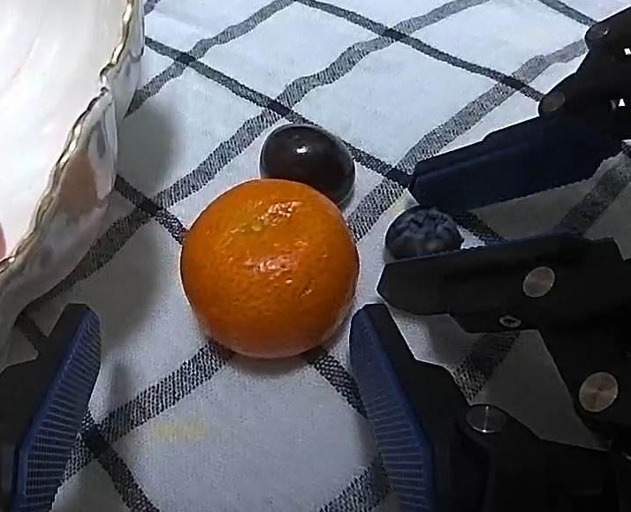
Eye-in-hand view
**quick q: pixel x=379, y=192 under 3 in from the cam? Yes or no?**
no

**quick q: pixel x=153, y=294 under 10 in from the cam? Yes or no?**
yes

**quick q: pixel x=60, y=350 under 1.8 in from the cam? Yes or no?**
no

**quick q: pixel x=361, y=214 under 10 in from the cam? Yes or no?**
yes

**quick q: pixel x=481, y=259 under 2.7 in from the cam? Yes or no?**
no

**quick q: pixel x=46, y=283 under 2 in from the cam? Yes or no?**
no

